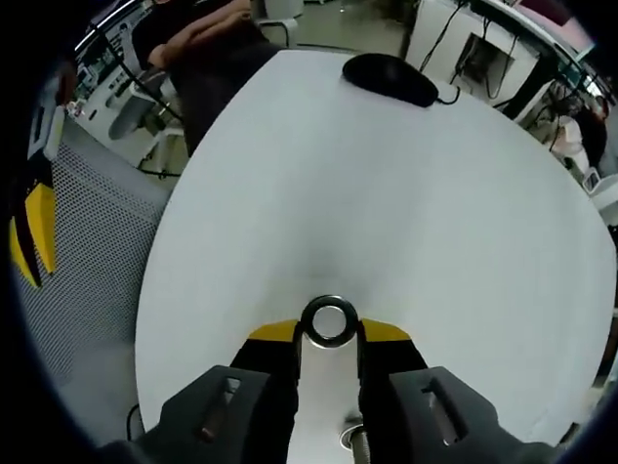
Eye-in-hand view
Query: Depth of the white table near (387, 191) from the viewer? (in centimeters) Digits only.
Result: 15.8
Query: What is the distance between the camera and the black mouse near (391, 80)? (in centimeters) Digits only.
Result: 17.0
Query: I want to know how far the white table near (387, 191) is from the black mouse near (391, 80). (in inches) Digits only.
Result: 5.5
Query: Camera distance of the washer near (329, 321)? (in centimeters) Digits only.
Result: 13.8
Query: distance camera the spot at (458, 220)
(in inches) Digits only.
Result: 5.7
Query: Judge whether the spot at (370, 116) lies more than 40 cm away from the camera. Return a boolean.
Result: false
